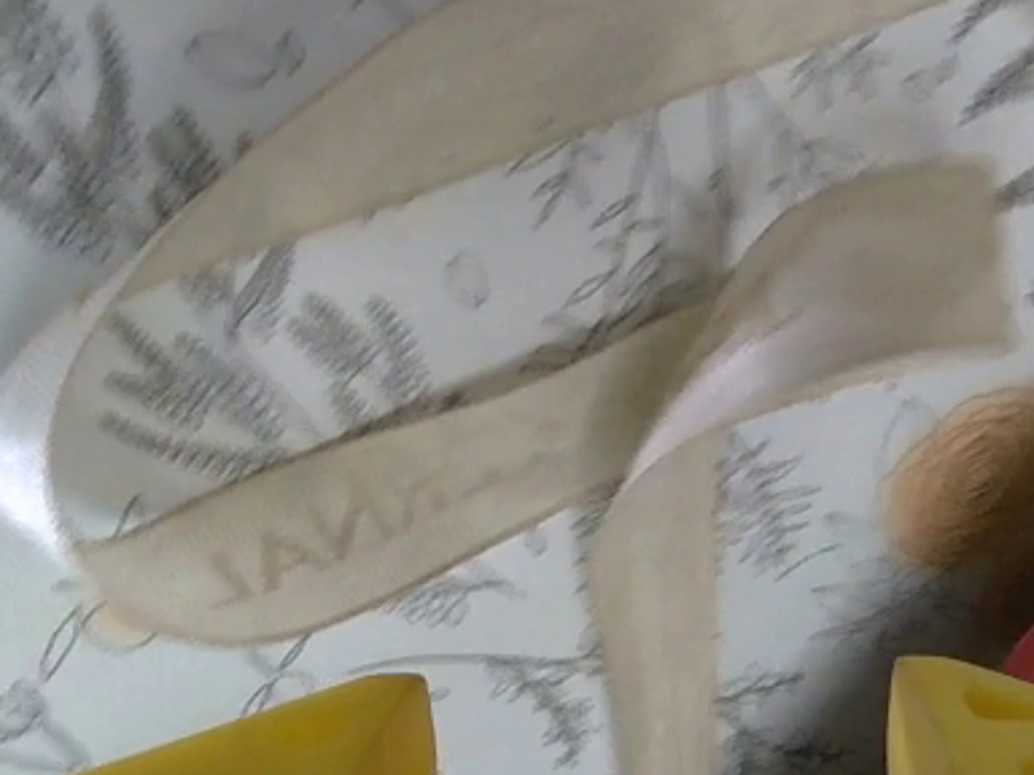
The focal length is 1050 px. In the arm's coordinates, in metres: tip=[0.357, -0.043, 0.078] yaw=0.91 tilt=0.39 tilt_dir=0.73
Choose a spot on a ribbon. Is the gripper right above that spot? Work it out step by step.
Ribbon: pixel (572, 49)
Where the gripper would land: (476, 371)
Error right in the image ≈ 0.015 m
Error up in the image ≈ 0.044 m
Image right, in the arm's axes = (cos(yaw), sin(yaw)) = (cos(0.91), sin(0.91)) = (0.614, 0.790)
Image up, in the arm's axes = (-sin(yaw), cos(yaw)) = (-0.790, 0.614)
Move = error right * image right + error up * image up = 0.015 * (0.614, 0.790) + 0.044 * (-0.790, 0.614) = (-0.026, 0.039) m
Goal = tip + move = (0.357, -0.043) + (-0.026, 0.039) = (0.331, -0.004) m
Length of the move = sqrt((-0.026)^2 + 0.039^2) = 0.047 m
Lined up (within 0.02 m)? 0.047 >= 0.02, so no
